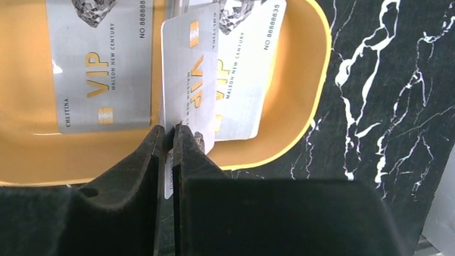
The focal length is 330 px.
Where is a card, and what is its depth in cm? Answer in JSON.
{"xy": [99, 14], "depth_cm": 17.1}
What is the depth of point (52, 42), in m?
0.170
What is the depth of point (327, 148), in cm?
26.5
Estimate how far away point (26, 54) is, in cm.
16.9
